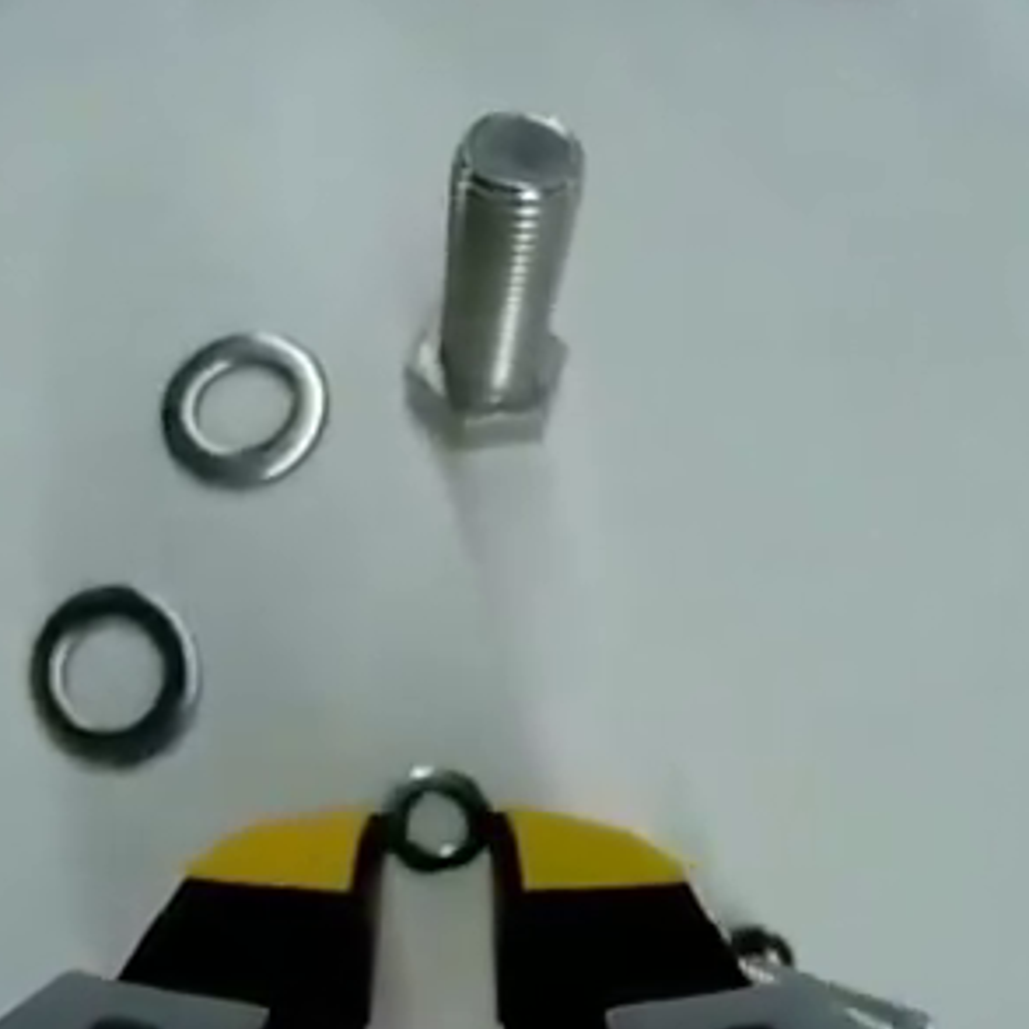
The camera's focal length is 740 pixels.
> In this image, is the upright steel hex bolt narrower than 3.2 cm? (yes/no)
yes
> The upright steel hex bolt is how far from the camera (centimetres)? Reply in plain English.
11.3 cm.
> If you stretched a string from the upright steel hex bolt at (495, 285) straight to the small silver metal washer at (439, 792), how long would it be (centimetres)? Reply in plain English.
It comes to 8.7 cm.
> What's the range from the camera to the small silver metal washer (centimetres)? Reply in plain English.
Roughly 12.5 cm.
